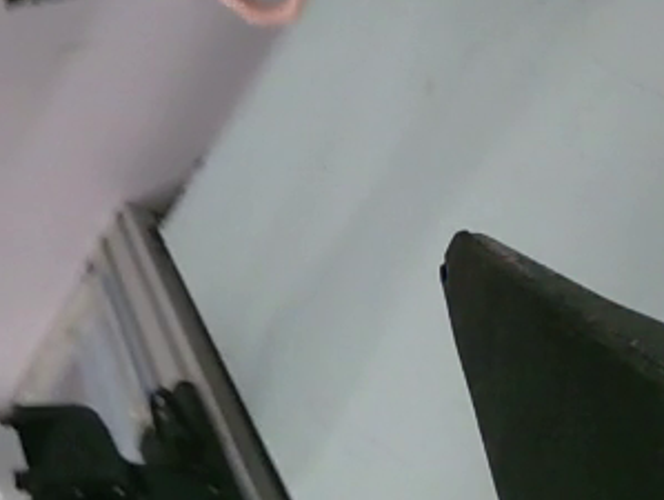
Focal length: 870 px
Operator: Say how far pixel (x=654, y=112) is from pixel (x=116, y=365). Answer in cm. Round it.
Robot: Straight line: 48 centimeters.
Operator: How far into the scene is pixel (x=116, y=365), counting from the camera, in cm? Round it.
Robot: Around 73 centimeters.
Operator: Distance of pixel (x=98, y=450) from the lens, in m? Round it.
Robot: It's roughly 0.51 meters from the lens.
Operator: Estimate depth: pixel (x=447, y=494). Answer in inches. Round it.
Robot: Approximately 18 inches.
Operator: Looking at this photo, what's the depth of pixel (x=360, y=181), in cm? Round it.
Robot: Maybe 56 centimeters.
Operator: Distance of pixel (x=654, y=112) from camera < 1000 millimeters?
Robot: yes
